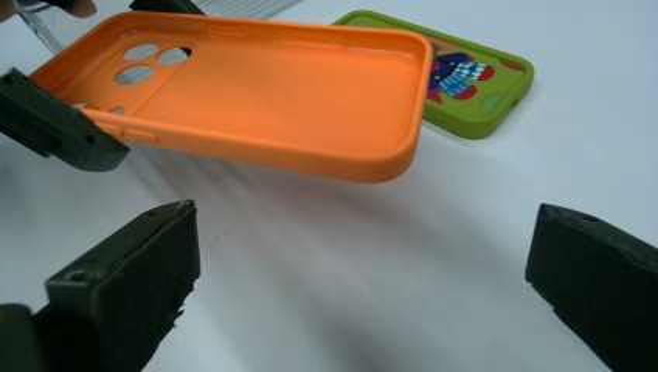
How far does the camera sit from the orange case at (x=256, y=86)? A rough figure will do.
Approx. 5 in.
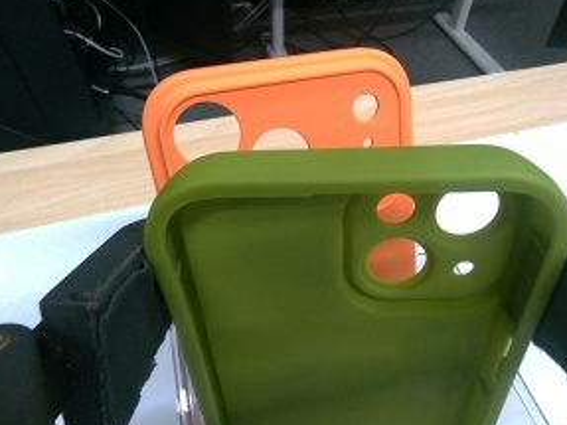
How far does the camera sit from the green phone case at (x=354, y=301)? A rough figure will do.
Approx. 4 in.
